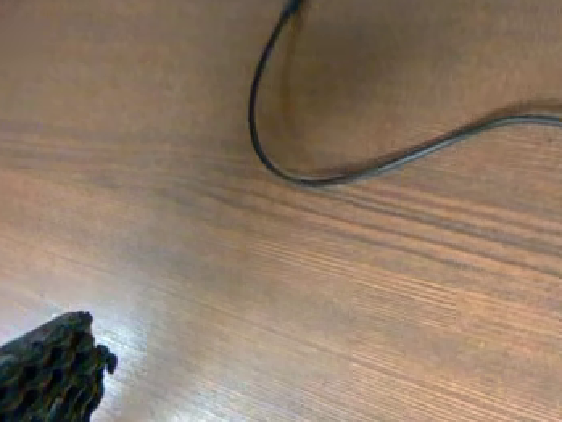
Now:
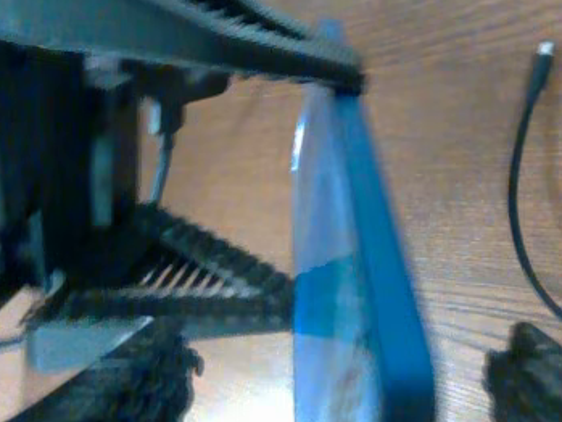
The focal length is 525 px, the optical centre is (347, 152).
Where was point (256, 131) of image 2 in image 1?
[64, 17]
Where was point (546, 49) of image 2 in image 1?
out of view
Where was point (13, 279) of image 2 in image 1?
out of view
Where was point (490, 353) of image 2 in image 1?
[220, 199]
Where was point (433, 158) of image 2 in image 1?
[209, 56]
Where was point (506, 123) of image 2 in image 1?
[265, 35]
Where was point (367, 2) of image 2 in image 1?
out of view
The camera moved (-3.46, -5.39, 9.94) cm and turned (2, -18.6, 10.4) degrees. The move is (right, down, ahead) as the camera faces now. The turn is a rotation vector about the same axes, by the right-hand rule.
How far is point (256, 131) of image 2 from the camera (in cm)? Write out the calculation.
In image 1: (64, 17)
Lens distortion: small
Corrected for the turn = (64, 17) rotated by (-2, 18.6, -10.4) degrees = (242, 83)
Disparity in y = 83 − 131 = -48 px
Pixels from centre = 83 − 152 = -69 px
Depth = (focal length × move down − pixels from centre × move ahead) / disparity = (525 × (-5.39) − (-69) × 9.94) / (-48) = (-2829.75 − (-685.86)) / (-48) = -2143.89 / (-48) = 44.7 cm
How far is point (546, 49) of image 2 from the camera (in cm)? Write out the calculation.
In image 1: out of view, so can't triangulate
Estimated depth ≈ 26.7 cm
